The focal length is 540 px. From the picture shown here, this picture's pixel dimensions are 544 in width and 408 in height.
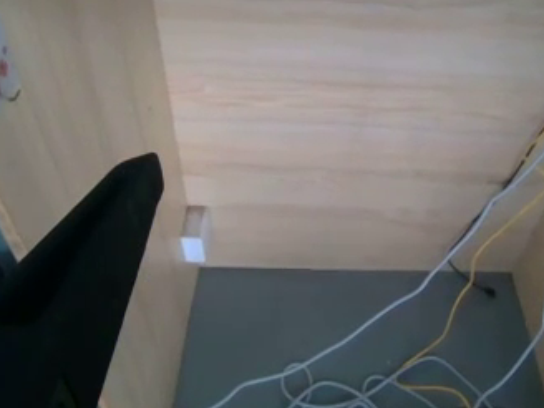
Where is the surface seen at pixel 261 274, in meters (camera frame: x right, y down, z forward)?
(-0.017, 0.160, 1.248)

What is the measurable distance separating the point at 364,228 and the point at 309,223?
0.12 meters

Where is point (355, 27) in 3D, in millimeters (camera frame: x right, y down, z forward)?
(129, -264, 831)

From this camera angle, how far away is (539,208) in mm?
1082

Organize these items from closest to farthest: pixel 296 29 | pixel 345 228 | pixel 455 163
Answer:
pixel 296 29
pixel 455 163
pixel 345 228

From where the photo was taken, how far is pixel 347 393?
108.2cm

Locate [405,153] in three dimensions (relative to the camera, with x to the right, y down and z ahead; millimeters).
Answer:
(249, -89, 1006)

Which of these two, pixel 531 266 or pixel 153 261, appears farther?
pixel 531 266

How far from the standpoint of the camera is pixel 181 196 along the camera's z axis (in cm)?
105.9

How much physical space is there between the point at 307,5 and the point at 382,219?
0.49 m

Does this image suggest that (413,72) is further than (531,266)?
No

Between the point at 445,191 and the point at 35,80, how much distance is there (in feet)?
2.71

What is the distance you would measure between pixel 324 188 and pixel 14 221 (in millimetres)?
736

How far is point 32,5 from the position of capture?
424 mm

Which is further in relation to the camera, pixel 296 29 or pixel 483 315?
pixel 483 315

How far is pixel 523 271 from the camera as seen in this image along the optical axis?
1181 millimetres

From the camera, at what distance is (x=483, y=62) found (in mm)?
861

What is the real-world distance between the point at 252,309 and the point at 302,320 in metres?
0.11

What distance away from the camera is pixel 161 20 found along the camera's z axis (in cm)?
83.3

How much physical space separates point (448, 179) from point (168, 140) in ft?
1.72

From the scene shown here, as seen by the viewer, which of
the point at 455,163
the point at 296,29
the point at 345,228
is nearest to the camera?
the point at 296,29

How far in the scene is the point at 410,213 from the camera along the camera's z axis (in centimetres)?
111.9

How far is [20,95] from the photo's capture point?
40.0 centimetres
